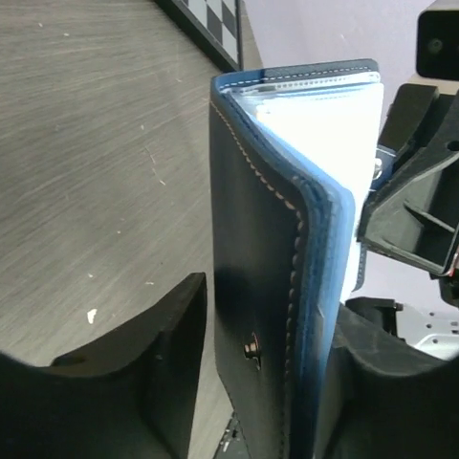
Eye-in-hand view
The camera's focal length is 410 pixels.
How far must the end effector move forward until its tips are level with the card holder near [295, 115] in mm?
20
Left of the end effector or right of it, where's the card holder?
right
